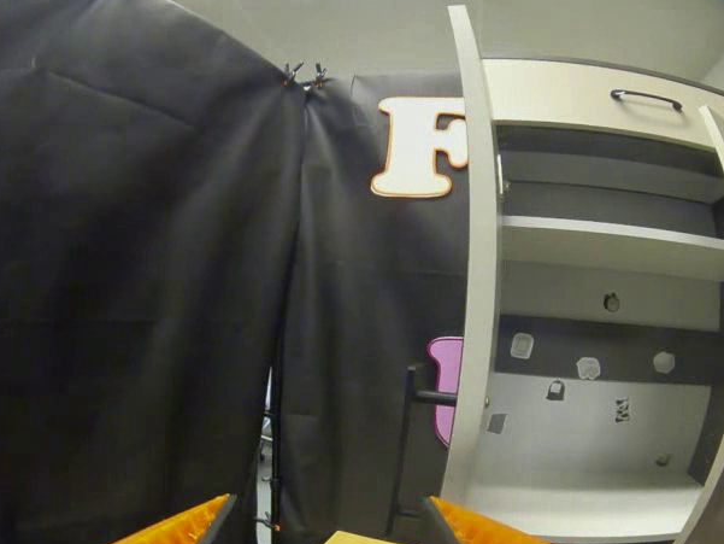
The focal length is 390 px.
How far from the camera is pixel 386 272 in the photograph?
0.833 m

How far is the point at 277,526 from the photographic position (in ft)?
2.358

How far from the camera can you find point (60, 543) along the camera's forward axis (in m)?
0.264

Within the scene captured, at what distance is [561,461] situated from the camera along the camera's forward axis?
0.569 metres

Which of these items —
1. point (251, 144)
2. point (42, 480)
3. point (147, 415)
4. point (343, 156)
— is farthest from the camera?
point (343, 156)

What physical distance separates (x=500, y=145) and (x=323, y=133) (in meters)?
0.505

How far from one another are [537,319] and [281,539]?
2.756 ft

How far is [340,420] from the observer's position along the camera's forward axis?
2.600 ft

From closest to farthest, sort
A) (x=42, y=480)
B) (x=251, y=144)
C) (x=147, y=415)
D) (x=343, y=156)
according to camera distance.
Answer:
(x=42, y=480)
(x=147, y=415)
(x=251, y=144)
(x=343, y=156)

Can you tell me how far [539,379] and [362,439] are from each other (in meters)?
0.414

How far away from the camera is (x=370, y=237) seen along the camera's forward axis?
855mm

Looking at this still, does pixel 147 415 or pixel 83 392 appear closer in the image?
pixel 83 392

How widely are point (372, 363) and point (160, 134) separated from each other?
0.649m

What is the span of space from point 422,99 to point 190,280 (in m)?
0.721

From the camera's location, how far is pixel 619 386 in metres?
0.562

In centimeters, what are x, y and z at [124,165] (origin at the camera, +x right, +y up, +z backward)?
(-32.6, 18.5, -45.2)

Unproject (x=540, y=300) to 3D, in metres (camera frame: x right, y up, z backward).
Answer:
(0.332, -0.050, -0.662)

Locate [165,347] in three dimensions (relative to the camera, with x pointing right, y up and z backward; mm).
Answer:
(-291, -120, -507)

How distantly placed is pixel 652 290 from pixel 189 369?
832 millimetres

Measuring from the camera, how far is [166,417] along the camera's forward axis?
0.488 m

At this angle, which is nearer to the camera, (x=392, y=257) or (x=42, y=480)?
(x=42, y=480)

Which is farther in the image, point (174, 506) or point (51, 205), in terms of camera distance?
point (174, 506)

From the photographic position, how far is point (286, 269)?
799mm
